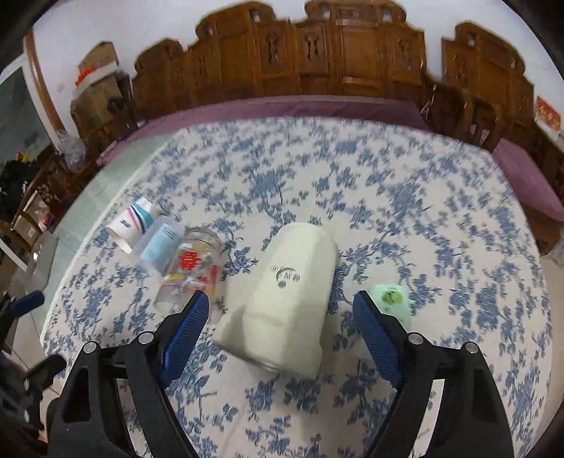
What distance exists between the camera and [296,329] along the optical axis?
0.457ft

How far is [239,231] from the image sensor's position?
30.6 cm

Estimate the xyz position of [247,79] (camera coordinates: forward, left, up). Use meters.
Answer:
(1.012, 0.194, 0.927)

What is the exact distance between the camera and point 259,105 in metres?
0.960

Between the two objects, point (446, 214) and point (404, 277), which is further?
point (446, 214)

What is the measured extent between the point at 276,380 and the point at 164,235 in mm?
224

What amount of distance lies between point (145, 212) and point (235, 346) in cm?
29.5

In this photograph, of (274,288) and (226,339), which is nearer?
(226,339)

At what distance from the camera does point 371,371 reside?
17.2cm

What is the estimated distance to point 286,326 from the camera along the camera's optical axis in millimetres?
138

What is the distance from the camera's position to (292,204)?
1.060 ft

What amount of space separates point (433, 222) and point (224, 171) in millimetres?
384

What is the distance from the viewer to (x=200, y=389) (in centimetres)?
18.0

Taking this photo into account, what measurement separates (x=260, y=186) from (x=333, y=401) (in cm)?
32.6

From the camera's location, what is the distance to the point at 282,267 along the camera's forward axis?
17.3cm

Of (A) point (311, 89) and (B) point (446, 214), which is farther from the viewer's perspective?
(A) point (311, 89)

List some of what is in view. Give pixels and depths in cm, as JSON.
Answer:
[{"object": "cream mug", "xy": [286, 299], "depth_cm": 15.3}, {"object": "small green-white cup", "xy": [391, 303], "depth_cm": 16.5}]

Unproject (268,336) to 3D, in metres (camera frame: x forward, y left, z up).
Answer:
(0.133, 0.008, -0.066)
